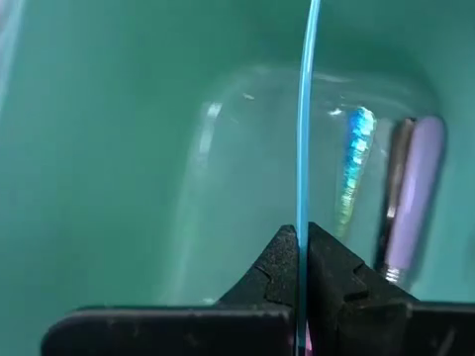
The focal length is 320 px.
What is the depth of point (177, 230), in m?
0.206
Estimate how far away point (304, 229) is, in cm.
9.8
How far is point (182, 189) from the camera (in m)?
0.204
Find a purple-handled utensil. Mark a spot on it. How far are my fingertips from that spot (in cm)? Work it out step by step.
Where the fingertips would meet: at (294, 236), depth ≈ 11.0 cm
Purple-handled utensil: at (411, 188), depth ≈ 17.7 cm
Ahead = object depth - fingertip depth = 17.7 - 11.0 = 6.7 cm
Right of the fingertips ≈ 7.1 cm
Down from the fingertips ≈ -1.5 cm
Distance = √(ahead² + right² + down²) = √(6.7² + 7.1² + (-1.5)²) = 9.9 cm
